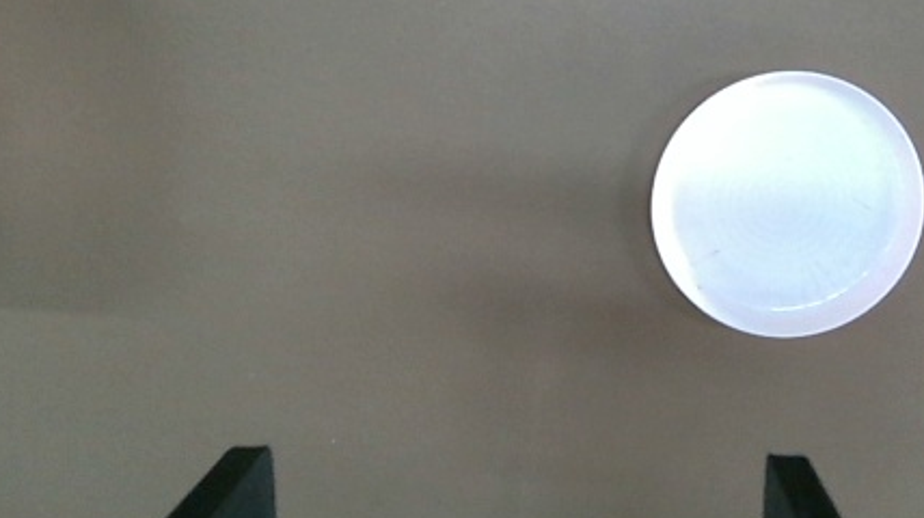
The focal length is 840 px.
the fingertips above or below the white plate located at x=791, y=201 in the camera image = below
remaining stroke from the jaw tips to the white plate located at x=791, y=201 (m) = 0.41
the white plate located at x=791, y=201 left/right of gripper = right
